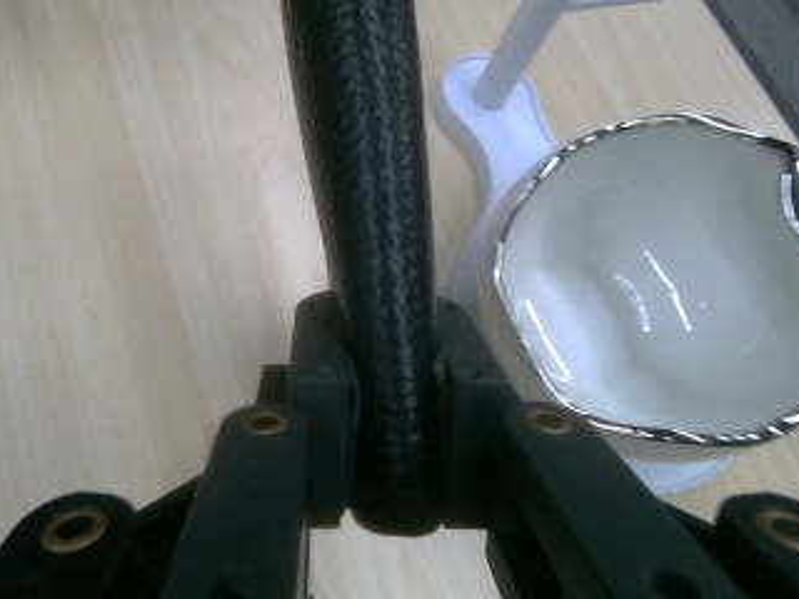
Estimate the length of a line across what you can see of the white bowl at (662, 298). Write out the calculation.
True size ≈ 12.3 cm
Opposite edges: (587, 137), (756, 443)
Size in the image = sqrt((756 - 587)^2 + (443 - 137)^2) = 350 px
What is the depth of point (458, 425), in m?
0.08
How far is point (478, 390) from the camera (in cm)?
7.6
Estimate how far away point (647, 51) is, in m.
0.35
